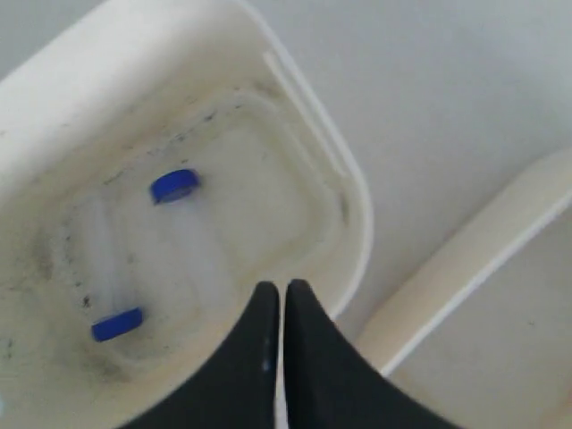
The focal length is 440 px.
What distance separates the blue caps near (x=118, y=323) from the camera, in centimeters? Roughly 34.6 cm.
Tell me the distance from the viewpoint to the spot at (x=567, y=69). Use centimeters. Roughly 30.3 cm.
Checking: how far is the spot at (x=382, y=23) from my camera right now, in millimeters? Roughly 320 mm.
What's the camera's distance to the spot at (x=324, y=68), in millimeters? Roughly 328 mm.
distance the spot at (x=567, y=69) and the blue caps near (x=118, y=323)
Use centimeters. Roughly 37.5 cm.
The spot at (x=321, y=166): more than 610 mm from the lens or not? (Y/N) N.
